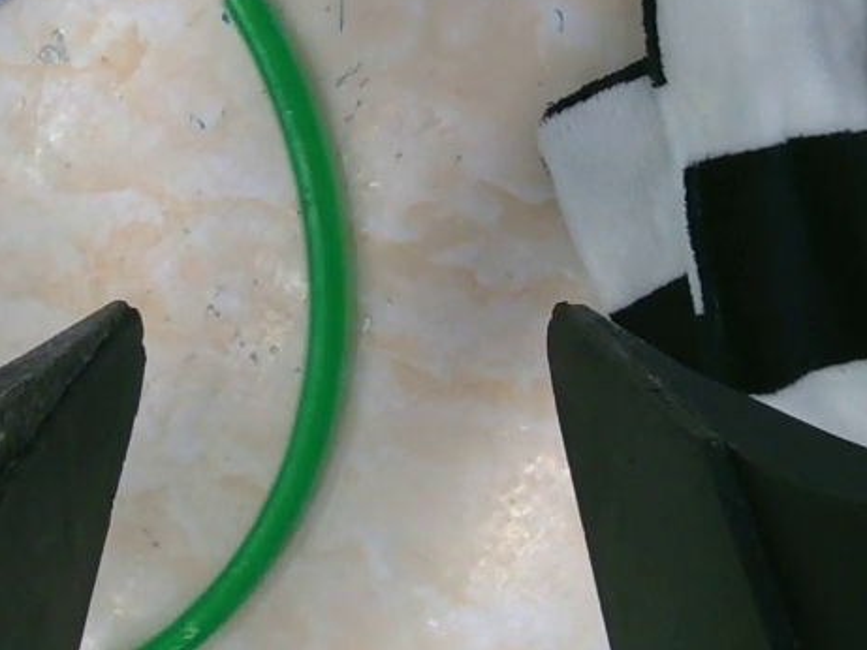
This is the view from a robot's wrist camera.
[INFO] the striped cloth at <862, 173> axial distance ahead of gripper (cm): 5
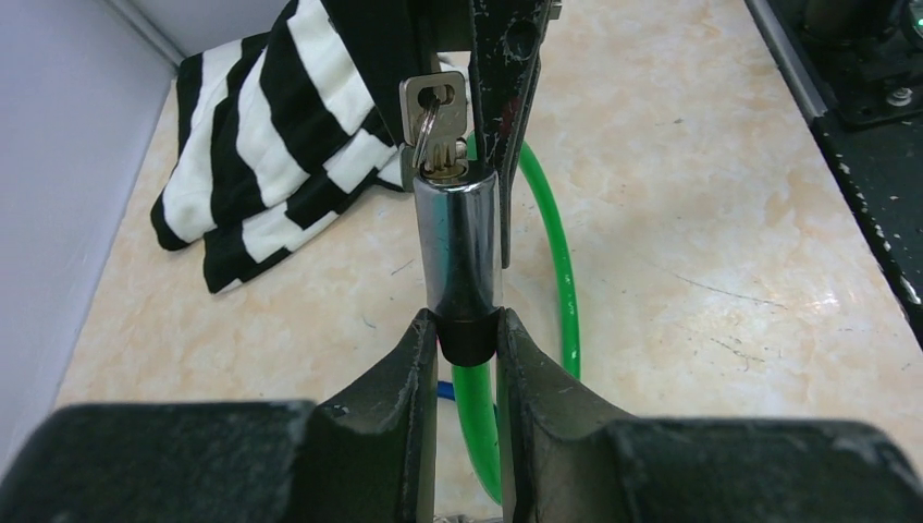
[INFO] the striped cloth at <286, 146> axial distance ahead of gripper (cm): 30
